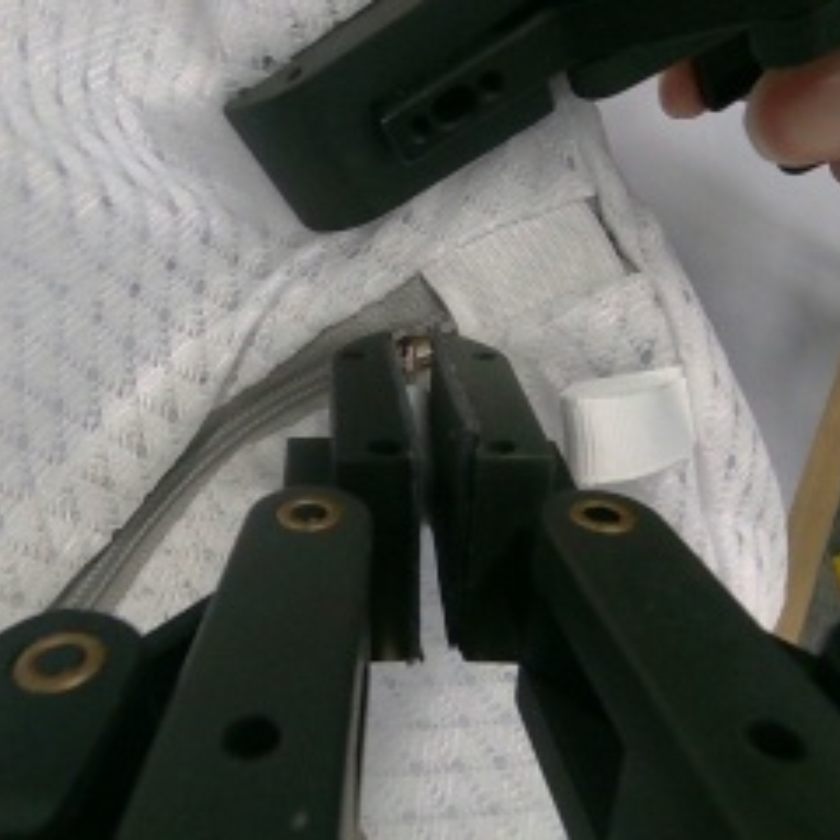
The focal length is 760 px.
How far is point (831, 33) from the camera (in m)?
0.085
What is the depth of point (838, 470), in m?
0.225
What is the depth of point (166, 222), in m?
0.121
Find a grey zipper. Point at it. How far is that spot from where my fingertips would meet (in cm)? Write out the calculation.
Where the fingertips would meet: pixel (394, 387), depth ~ 10.8 cm
Grey zipper: pixel (281, 400), depth ~ 12.8 cm
Forward = object depth - fingertip depth = 12.8 - 10.8 = 2.0 cm
Right of the fingertips ~ -1.8 cm
Down from the fingertips ~ 0.1 cm
Straight-line distance = sqrt(forward**2 + right**2 + down**2) = sqrt(2.0**2 + (-1.8)**2 + 0.1**2) = 2.7 cm
